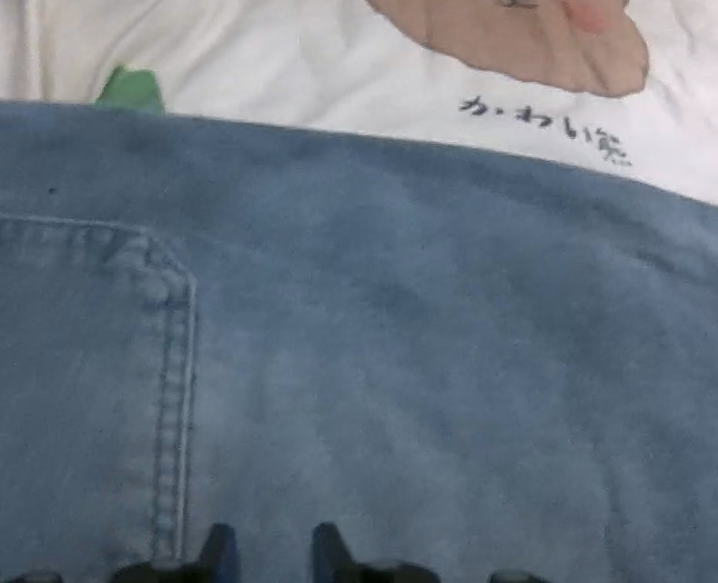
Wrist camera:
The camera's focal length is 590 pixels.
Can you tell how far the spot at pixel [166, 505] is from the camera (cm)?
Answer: Depth: 16.8 cm.
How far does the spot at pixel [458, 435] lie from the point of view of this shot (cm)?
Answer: About 20.0 cm.
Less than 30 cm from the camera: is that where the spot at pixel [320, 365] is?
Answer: yes
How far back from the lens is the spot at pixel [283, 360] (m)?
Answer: 0.200 m from the camera.
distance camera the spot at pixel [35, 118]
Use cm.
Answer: It's about 19.5 cm away.
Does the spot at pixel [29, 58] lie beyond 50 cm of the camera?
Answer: no
